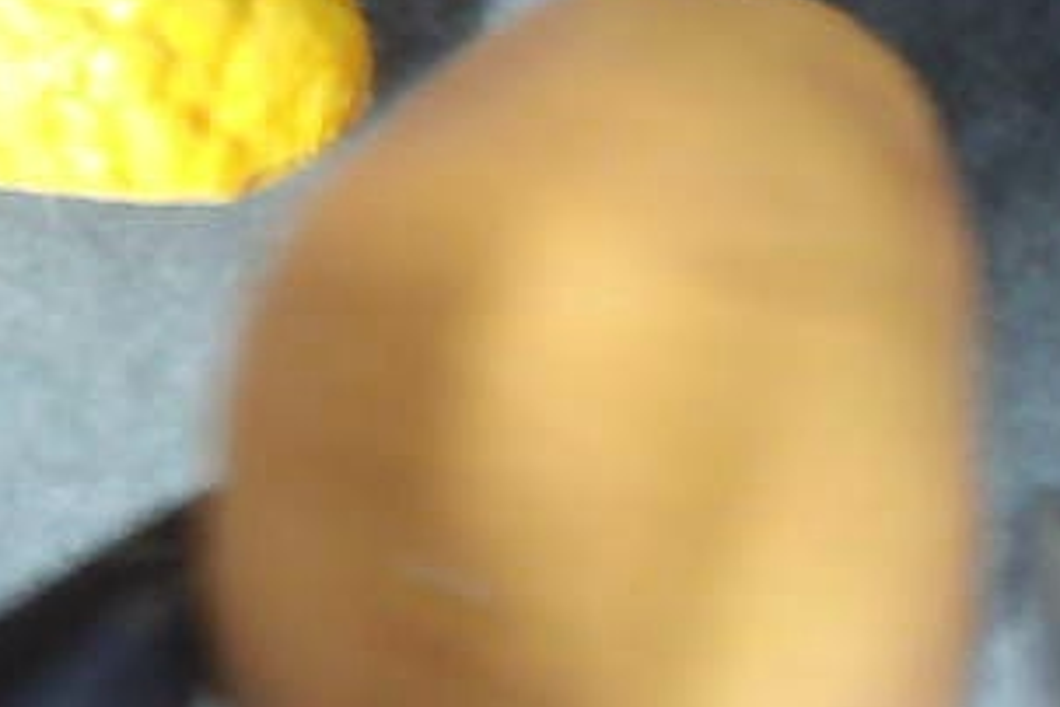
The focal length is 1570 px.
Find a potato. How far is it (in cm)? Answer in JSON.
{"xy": [603, 439], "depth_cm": 10.0}
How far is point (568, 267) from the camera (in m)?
0.102
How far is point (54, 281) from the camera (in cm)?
17.7
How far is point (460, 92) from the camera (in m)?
0.114
